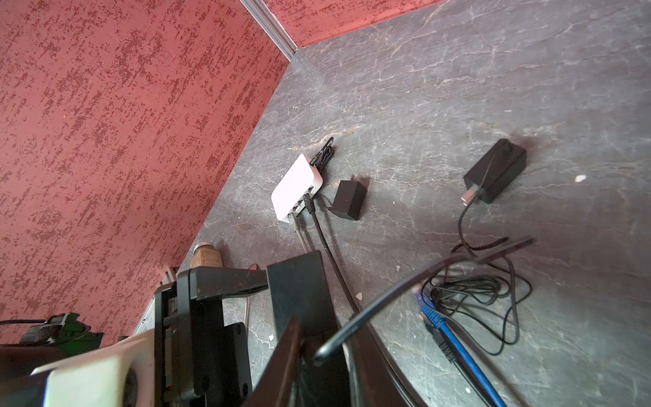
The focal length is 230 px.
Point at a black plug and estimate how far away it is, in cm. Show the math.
Pixel: (505, 157)
Edges: (478, 161), (505, 187)
Apparent size = √((505 - 478)² + (187 - 161)²) = 37 px
Physical size ≈ 3.7 cm
Depth = focal length × physical size / apparent size = 230 × 3.7 / 37 = 23.0 cm
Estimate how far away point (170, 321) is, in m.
0.148
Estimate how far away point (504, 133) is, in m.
0.257
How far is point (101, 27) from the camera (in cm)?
47.6
